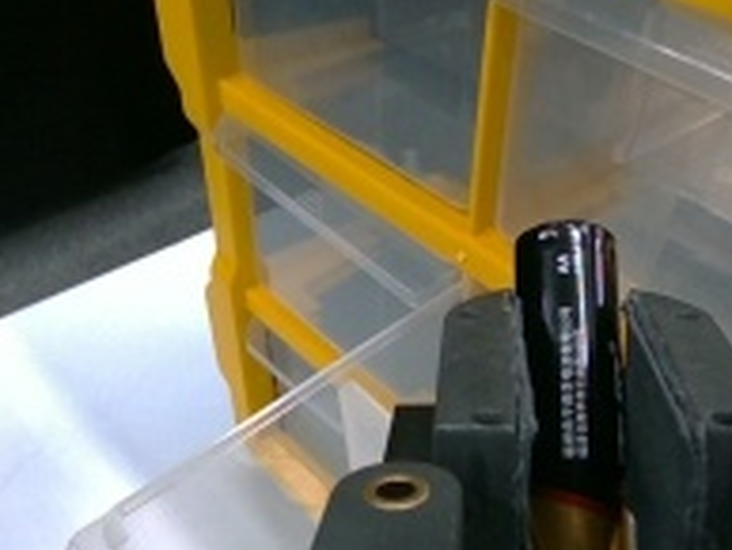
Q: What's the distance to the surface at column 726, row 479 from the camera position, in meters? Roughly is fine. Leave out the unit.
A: 0.07
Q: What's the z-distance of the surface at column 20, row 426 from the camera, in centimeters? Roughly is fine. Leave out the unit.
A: 46
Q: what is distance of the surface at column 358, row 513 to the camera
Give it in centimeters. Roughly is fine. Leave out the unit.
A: 7
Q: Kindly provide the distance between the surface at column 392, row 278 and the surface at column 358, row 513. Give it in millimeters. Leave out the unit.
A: 184
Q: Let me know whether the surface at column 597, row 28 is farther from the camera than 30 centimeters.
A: No
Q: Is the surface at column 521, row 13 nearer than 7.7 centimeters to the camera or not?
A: No
